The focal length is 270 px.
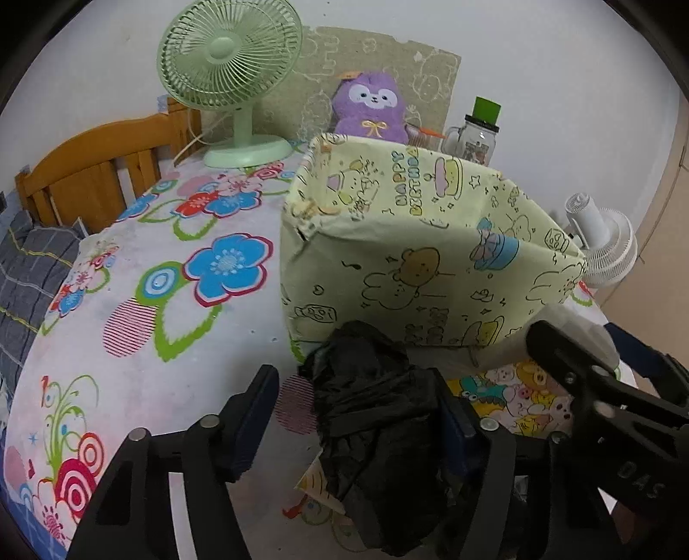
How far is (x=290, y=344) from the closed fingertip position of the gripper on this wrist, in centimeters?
5.7

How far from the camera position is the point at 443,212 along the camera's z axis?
0.25 m

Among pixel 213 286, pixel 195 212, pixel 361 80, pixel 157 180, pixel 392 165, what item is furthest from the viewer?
pixel 157 180

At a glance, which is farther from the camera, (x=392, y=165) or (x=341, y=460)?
(x=392, y=165)

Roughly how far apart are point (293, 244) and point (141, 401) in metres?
0.14

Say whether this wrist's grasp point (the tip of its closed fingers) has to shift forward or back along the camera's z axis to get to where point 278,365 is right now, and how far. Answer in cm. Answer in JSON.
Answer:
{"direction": "forward", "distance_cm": 3.1}

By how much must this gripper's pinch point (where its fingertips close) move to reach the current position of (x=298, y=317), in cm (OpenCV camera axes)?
(-2.7, -2.5, 1.8)

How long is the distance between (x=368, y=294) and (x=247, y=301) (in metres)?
0.11

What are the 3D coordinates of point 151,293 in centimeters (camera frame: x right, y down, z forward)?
(-16.8, -0.7, 18.3)

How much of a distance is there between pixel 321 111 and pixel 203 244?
1.408 feet

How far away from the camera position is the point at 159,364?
14.5cm

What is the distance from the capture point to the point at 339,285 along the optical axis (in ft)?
0.41

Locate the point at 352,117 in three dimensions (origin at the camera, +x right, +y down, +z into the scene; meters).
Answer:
(0.009, -0.320, 0.385)

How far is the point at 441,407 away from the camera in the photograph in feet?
0.29

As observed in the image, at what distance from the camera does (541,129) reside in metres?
0.45

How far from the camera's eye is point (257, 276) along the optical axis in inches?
8.33

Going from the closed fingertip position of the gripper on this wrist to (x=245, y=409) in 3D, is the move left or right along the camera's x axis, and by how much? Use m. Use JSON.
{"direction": "left", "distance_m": 0.034}

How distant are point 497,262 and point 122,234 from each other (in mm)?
375

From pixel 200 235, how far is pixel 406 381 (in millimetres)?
247

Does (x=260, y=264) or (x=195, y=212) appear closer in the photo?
(x=260, y=264)

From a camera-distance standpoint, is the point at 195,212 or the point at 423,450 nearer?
the point at 423,450

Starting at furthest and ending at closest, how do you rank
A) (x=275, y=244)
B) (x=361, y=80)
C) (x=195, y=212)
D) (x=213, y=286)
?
(x=361, y=80) > (x=195, y=212) > (x=275, y=244) > (x=213, y=286)

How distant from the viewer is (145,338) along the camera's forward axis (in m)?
0.16

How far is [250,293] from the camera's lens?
0.20m

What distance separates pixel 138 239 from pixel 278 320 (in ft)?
0.69

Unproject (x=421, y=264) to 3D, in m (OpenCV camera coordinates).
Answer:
(0.034, -0.016, 0.116)

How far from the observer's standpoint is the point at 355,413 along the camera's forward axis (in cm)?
9.2
